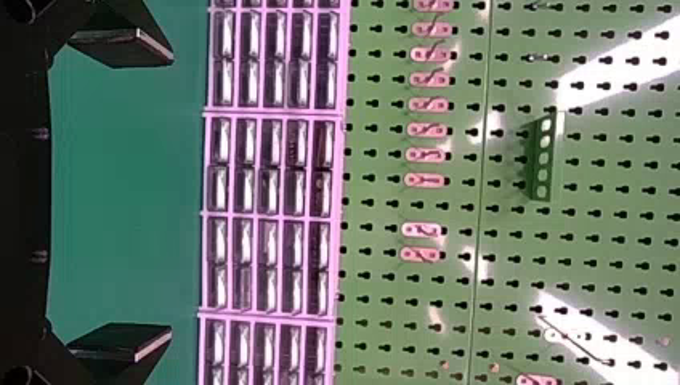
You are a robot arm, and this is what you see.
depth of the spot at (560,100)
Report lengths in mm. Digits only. 674
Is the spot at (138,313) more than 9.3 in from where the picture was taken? Yes.
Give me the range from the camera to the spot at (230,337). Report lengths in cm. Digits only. 57.0
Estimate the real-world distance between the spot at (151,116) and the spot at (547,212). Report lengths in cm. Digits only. 70.7
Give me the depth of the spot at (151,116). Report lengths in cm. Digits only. 43.2
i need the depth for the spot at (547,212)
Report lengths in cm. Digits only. 68.3
